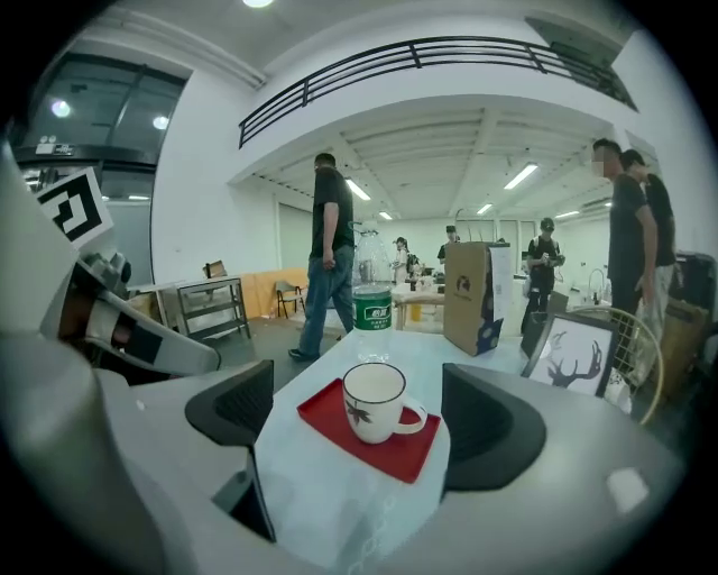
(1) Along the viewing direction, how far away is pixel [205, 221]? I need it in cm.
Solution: 203.4
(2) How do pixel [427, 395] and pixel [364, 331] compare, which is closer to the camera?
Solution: pixel [427, 395]
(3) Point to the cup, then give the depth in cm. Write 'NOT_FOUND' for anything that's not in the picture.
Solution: [376, 401], 15.6 cm
